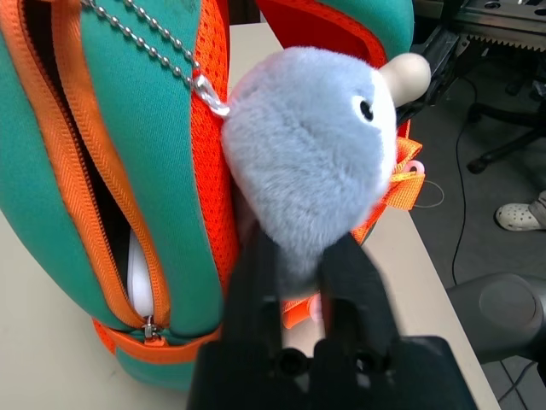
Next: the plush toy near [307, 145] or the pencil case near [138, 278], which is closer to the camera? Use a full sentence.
For the plush toy near [307, 145] versus the pencil case near [138, 278], closer to the camera is the plush toy.
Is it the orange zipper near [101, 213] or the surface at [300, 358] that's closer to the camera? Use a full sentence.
Measured from the camera, the closer of the orange zipper near [101, 213] and the surface at [300, 358] is the surface at [300, 358].
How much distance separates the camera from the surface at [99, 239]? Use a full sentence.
From where the picture was taken, the surface at [99, 239] is about 4.7 inches away.
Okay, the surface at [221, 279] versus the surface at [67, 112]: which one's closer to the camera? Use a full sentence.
Between the surface at [221, 279] and the surface at [67, 112], the one more in the foreground is the surface at [67, 112].
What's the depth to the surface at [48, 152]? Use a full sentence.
The surface at [48, 152] lies at roughly 4.1 inches from the camera.
